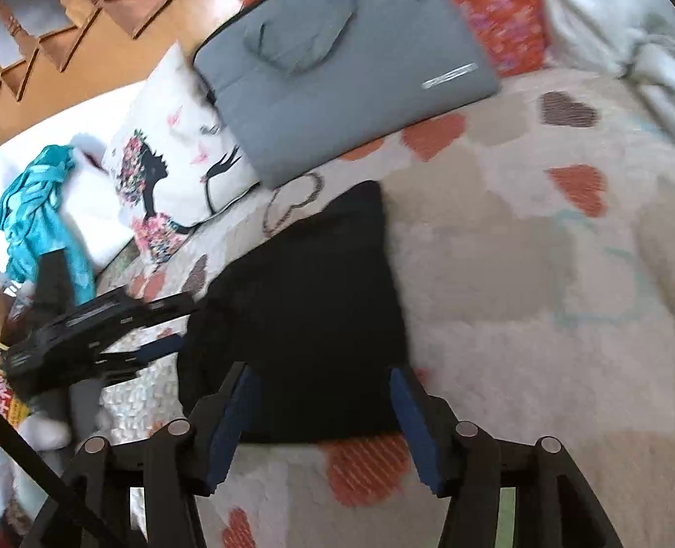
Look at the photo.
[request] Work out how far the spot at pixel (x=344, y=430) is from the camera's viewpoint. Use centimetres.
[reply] Roughly 16.9 cm.
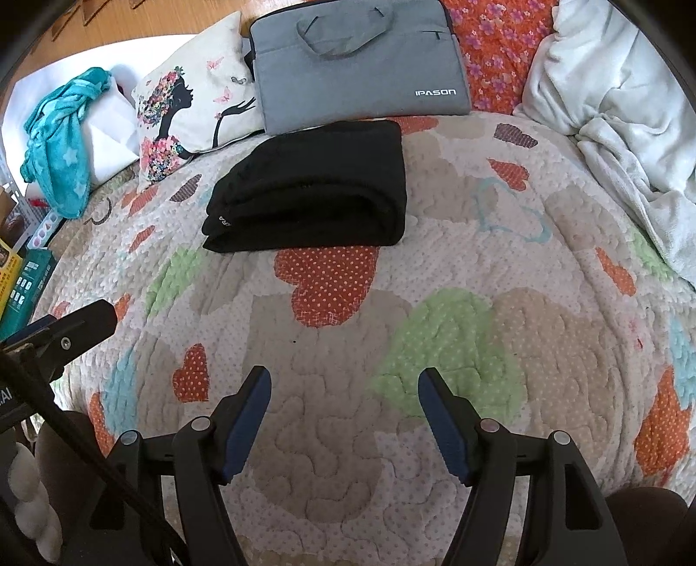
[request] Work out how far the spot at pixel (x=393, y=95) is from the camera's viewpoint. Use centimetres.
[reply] Roughly 35.0 cm.
